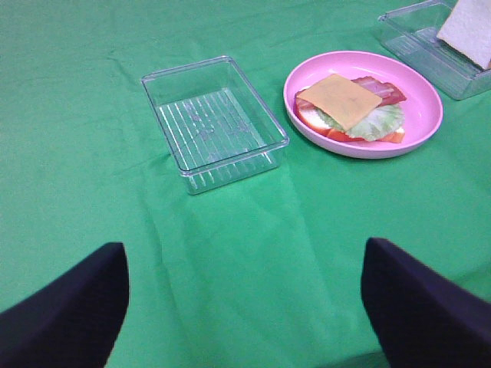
How far forward until the jaws are level with the thin yellow cheese slice seen at <338, 96>? Answer: 0.407 m.
For alignment with the thin yellow cheese slice seen at <338, 96>, what lateral step should the arm take? Answer: Right by 0.133 m.
